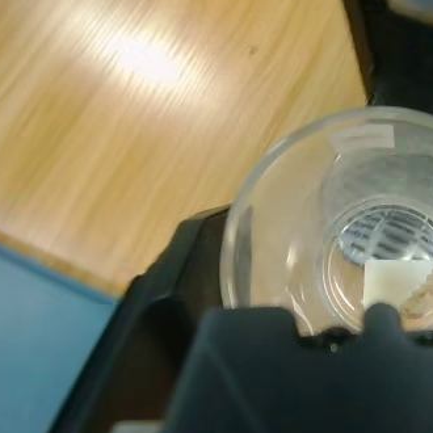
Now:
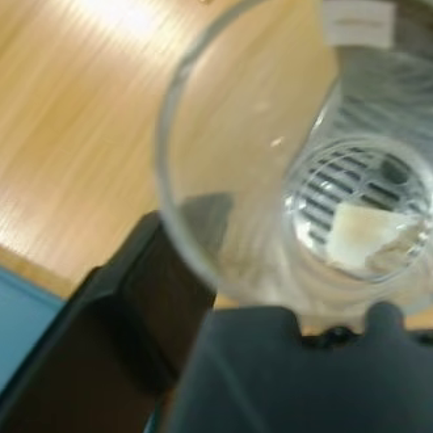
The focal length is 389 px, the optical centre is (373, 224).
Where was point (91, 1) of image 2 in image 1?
[153, 62]
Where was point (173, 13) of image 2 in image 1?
[223, 65]
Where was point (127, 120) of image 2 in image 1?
[192, 158]
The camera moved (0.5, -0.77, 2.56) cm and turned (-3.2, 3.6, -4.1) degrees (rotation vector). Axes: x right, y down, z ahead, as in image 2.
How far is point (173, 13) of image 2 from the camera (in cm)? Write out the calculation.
In image 1: (223, 65)
Lens distortion: small
Corrected for the turn = (223, 65) rotated by (3.2, -3.6, 4.1) degrees = (203, 23)
Parallax in x = 203 - 173 = 30 px
Pixels from centre = 203 - 373 = -170 px
Depth = (focal length * move right - pixels from centre * move ahead) / parallax = (389 * 0.5 - (-170) * 2.56) / 30 = (194.5 - (-435.2)) / 30 = 629.7 / 30 = 21.0 cm
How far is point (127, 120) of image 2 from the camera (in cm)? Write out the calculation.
In image 1: (192, 158)
Lens distortion: small
Corrected for the turn = (192, 158) rotated by (3.2, -3.6, 4.1) degrees = (165, 119)
Parallax in x = 165 - 127 = 38 px
Pixels from centre = 165 - 373 = -208 px
Depth = (focal length * move right - pixels from centre * move ahead) / parallax = (389 * 0.5 - (-208) * 2.56) / 38 = (194.5 - (-532.48)) / 38 = 726.98 / 38 = 19.1 cm
